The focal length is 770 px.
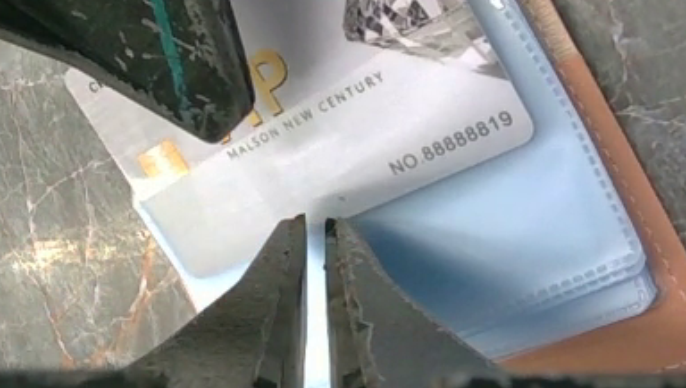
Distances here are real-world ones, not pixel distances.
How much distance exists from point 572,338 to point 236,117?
71 millimetres

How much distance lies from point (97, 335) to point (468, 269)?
112mm

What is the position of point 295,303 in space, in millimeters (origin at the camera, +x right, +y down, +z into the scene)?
(-6, 14, 101)

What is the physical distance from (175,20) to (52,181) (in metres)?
0.102

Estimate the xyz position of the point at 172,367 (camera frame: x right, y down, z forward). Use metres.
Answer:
(-0.017, 0.018, 0.079)

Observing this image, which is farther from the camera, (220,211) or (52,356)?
(52,356)

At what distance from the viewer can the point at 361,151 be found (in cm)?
14.3

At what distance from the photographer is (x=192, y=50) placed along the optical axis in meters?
0.121

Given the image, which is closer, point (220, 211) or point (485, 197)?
point (485, 197)

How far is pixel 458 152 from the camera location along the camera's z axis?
136mm

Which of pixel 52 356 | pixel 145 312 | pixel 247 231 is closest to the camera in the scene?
pixel 247 231

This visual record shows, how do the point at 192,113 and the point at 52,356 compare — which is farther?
the point at 52,356

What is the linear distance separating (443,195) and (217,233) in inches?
1.99

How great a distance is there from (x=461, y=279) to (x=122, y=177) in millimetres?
93

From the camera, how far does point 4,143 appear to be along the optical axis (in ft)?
0.687

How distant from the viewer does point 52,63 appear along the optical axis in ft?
0.639

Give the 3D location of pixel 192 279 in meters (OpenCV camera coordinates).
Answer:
(-0.033, 0.019, 0.170)

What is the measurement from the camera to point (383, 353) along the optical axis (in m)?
0.083

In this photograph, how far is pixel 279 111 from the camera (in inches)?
5.78

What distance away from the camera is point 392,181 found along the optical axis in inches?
5.63

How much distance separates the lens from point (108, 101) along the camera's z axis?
0.545 feet

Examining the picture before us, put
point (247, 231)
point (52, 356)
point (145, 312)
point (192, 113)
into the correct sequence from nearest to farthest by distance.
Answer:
1. point (192, 113)
2. point (247, 231)
3. point (145, 312)
4. point (52, 356)
